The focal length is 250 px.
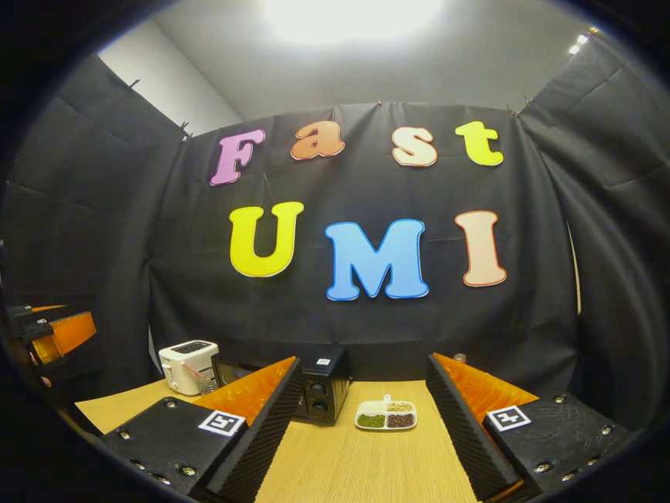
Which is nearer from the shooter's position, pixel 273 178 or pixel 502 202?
pixel 502 202

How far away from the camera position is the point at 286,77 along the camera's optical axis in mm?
1688

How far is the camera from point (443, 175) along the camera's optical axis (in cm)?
80.1

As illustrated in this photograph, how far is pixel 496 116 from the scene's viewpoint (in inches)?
31.72

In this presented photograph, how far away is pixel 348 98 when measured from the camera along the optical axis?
195.7 centimetres

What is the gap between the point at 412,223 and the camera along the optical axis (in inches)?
30.46

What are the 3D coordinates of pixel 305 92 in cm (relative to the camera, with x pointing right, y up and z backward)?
(-33.2, 172.7, -188.5)

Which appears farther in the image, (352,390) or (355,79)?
(355,79)

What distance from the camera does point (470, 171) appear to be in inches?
30.80

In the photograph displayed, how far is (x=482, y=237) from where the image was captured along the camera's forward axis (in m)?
0.721

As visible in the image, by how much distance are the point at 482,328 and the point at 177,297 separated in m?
1.193

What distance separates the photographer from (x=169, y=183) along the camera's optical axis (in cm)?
104.4

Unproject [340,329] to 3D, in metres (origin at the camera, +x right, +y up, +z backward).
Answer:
(0.015, -0.284, -0.754)

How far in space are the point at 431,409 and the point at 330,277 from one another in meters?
0.554

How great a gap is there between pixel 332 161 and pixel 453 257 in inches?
23.64

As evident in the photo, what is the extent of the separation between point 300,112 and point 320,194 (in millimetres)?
589

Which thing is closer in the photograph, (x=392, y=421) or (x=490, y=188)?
(x=392, y=421)
